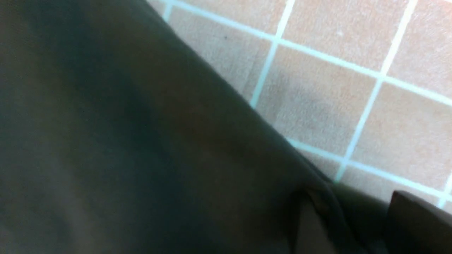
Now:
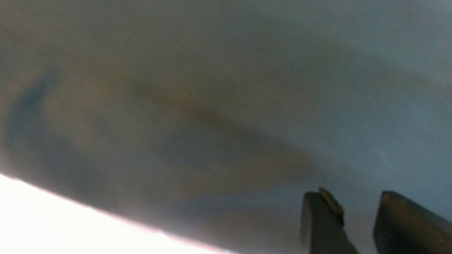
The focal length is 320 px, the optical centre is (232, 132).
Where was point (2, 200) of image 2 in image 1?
out of view
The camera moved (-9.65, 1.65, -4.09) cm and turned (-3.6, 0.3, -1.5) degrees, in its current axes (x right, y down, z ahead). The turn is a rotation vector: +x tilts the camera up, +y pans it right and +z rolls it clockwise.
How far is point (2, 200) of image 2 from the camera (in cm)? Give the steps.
In image 1: out of view, so can't triangulate
Depth by eye ≈ 18.9 cm
